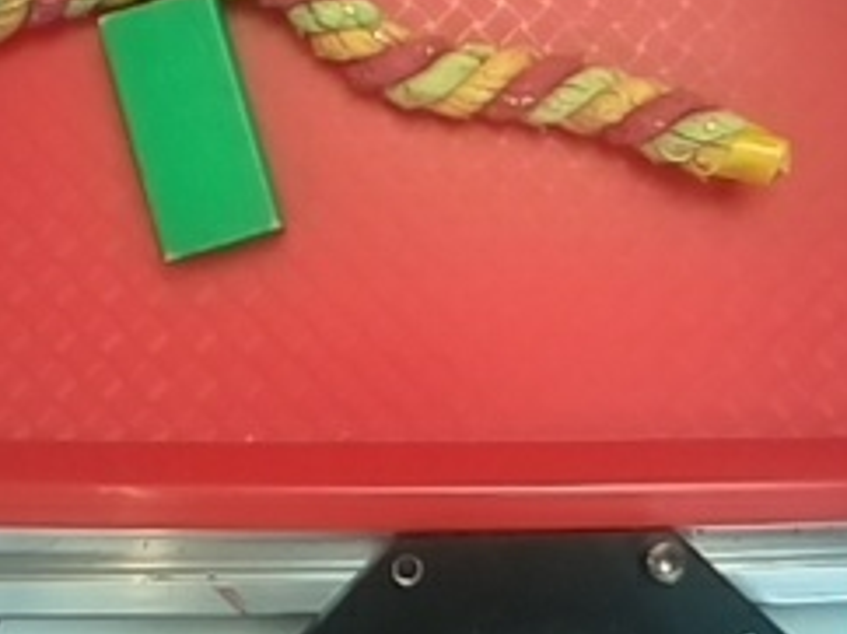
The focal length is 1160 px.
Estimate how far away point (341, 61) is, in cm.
27.0
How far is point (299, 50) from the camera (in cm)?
28.3
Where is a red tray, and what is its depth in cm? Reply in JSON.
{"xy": [432, 383], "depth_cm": 27.7}
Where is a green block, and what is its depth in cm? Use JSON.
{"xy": [190, 127], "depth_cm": 26.7}
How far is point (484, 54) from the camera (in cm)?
27.1
